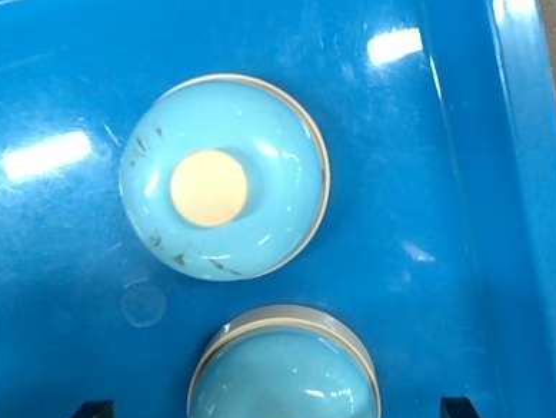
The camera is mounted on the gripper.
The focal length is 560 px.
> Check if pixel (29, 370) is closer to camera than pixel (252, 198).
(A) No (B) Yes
A
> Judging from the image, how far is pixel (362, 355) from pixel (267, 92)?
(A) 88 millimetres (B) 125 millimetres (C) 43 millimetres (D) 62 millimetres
A
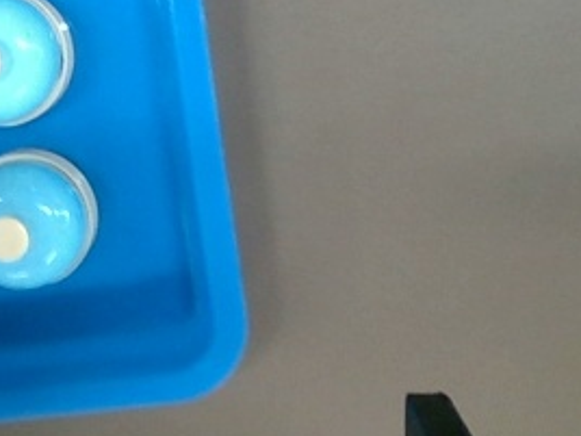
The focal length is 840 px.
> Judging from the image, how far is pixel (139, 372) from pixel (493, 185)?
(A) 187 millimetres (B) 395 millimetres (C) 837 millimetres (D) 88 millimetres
A
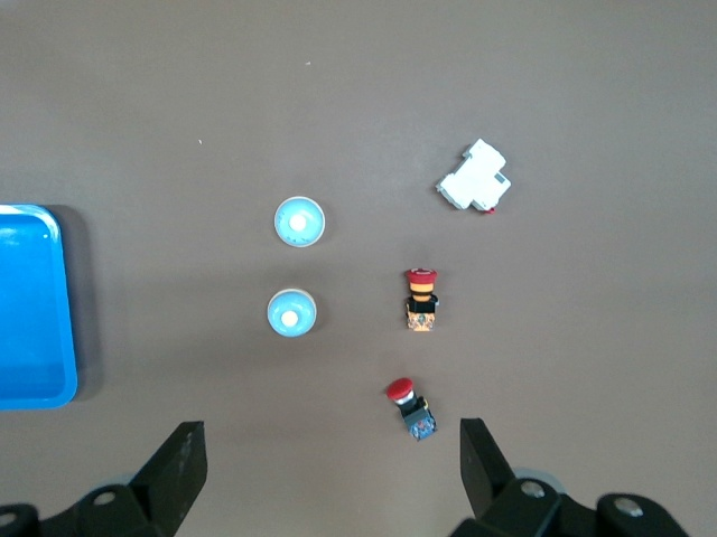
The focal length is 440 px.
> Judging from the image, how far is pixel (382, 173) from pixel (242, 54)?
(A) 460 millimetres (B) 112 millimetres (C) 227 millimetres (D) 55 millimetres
C
